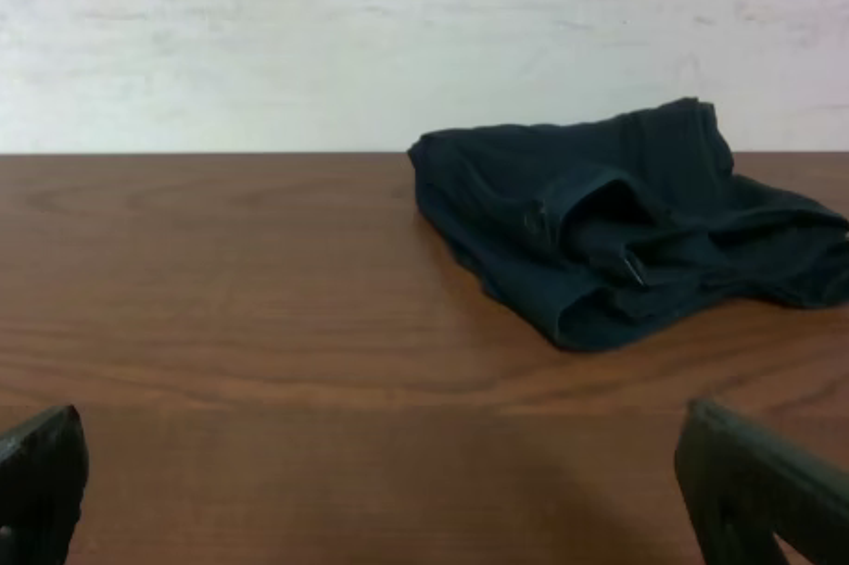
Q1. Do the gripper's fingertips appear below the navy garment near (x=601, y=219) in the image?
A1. Yes.

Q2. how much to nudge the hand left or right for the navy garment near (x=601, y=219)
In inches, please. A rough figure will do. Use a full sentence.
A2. Measured left/right from the fingertips, the navy garment near (x=601, y=219) sits 5 in right.

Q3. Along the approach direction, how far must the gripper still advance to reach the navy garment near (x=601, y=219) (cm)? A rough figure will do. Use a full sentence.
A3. Looking down the gripper's axis, the fingertips are behind the navy garment near (x=601, y=219) by 28 cm.

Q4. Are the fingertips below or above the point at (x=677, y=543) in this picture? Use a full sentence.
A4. In the picture, the fingertips are above the point at (x=677, y=543).

